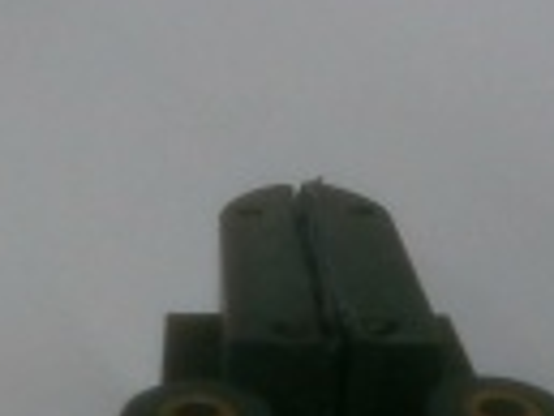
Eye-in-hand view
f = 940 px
Looking at the point at [543, 49] and the point at [307, 323], the camera sits closer to the point at [307, 323].
The estimated depth of the point at [375, 70] from the camera is two hundred four millimetres.
From the lens, the point at [508, 186] is about one hundred ninety millimetres away.
From the lens, the point at [234, 83] is about two hundred millimetres away.
Measured in 3D, the distance from the point at [543, 49] to the point at [375, 70] is thirty-eight millimetres.
Compared with the point at [203, 370], the point at [15, 23] is farther from the lens by one hundred twenty-three millimetres.
